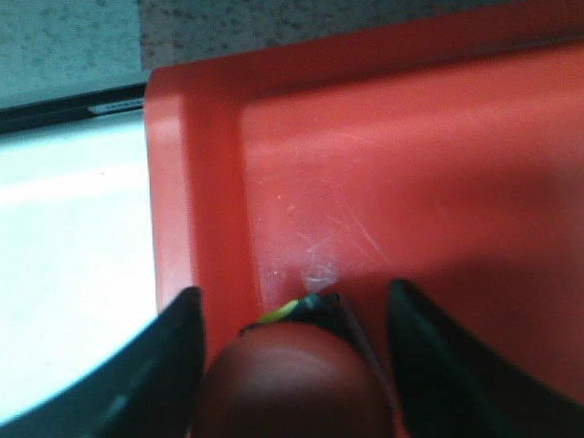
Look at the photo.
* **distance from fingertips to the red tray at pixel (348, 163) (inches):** 3
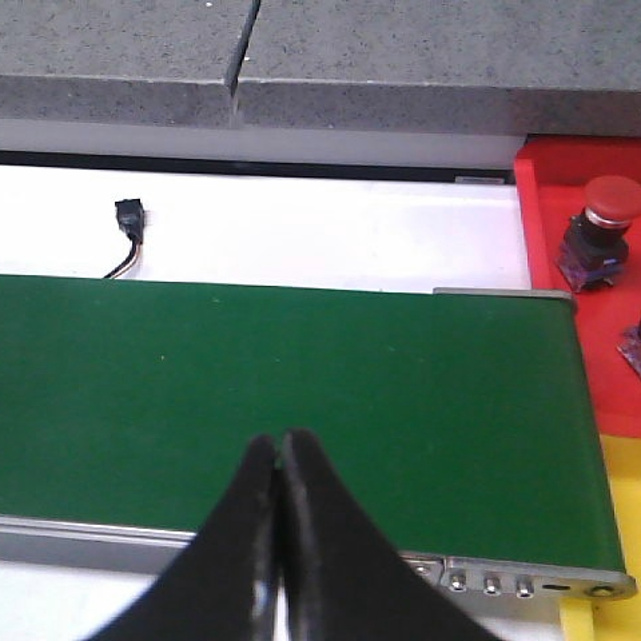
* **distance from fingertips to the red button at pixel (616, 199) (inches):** 14
